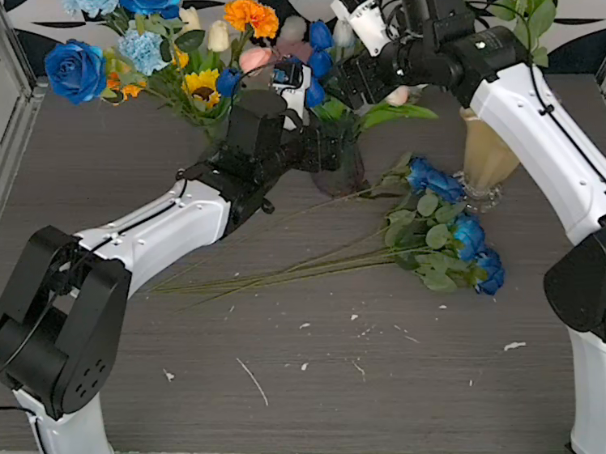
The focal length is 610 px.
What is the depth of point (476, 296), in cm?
93.5
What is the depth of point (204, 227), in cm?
62.8
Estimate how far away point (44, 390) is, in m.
0.48
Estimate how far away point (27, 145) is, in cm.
113.3
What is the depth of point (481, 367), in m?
0.88
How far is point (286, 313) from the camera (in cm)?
92.2
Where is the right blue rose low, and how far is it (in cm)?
(467, 270), 93.2 cm
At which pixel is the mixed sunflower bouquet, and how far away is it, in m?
(131, 29), 0.668 m
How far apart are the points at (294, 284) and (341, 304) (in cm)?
7.9
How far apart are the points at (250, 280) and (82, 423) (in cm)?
39.9
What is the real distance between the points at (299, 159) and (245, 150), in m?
0.12
